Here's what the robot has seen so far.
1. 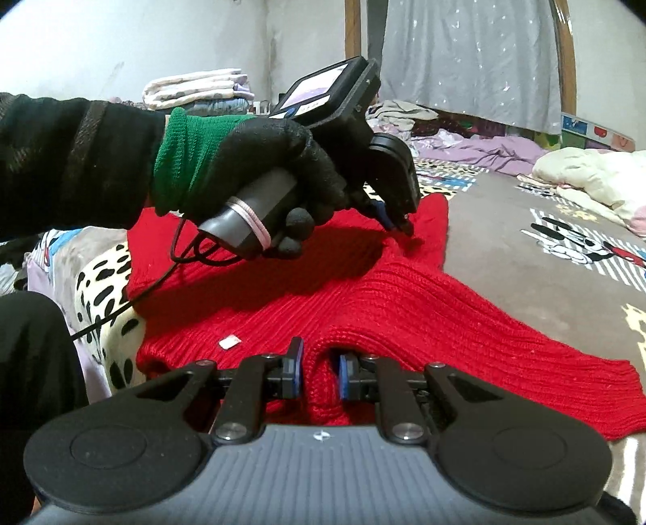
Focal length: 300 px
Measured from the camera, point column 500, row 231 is 39cm away.
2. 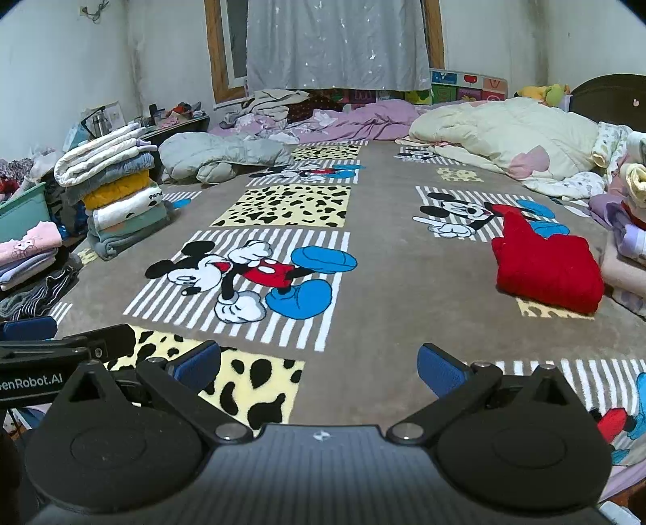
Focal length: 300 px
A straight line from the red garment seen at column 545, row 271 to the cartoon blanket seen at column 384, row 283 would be 24cm long.
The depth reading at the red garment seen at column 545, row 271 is 33cm.
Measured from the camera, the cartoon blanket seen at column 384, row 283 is 43cm away.
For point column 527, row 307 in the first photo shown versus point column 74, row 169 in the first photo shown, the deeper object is point column 527, row 307 in the first photo shown.
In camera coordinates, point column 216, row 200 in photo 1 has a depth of 17cm.
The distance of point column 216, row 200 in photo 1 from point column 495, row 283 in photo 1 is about 25cm.
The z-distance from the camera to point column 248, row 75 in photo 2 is 161cm.
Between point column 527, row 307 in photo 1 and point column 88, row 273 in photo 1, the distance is 47cm.
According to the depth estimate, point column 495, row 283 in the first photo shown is 25cm from the camera.
